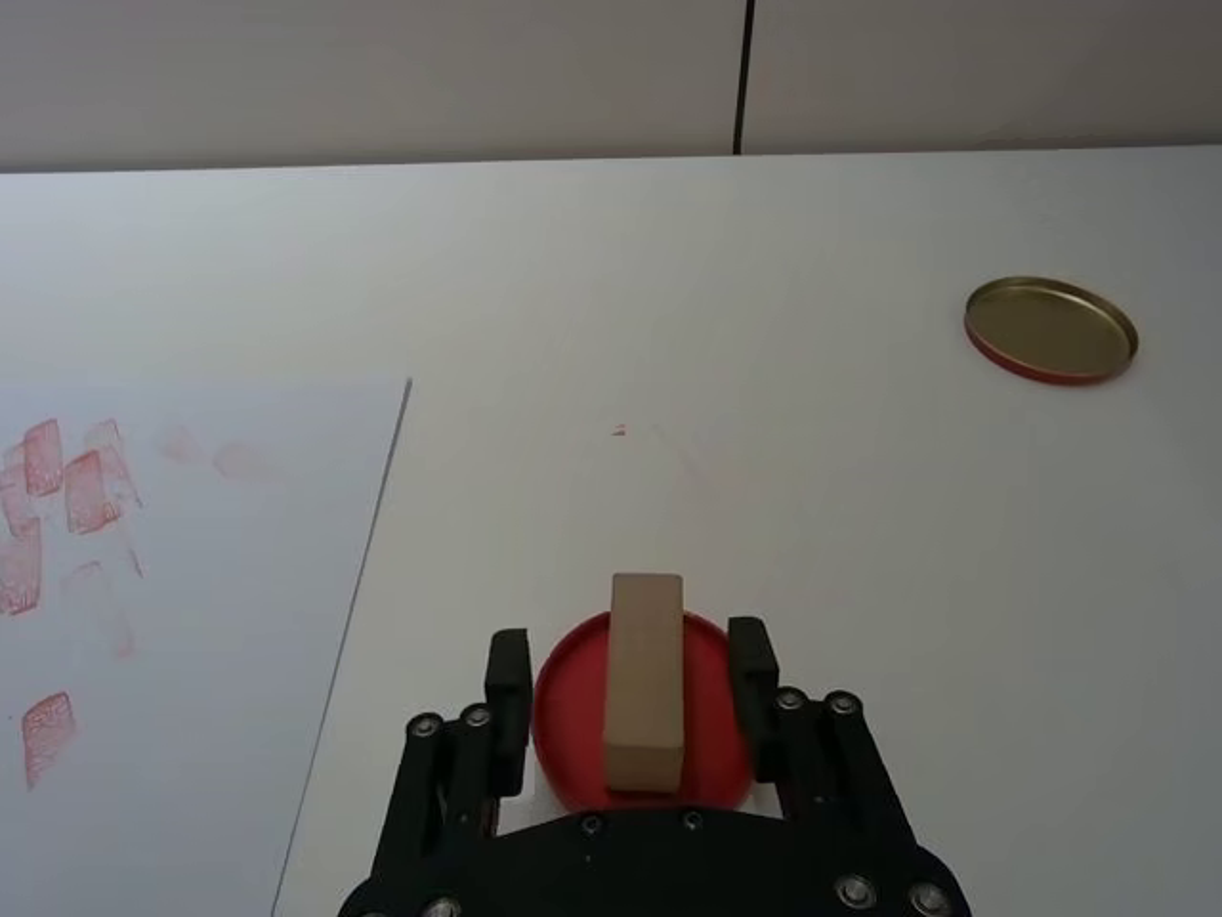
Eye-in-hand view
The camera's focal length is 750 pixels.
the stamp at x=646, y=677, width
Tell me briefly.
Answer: The stamp at x=646, y=677: about 17 millimetres.
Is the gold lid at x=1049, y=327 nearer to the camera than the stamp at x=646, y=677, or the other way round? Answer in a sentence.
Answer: The stamp is closest.
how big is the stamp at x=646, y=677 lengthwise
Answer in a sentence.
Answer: It comes to about 49 millimetres.
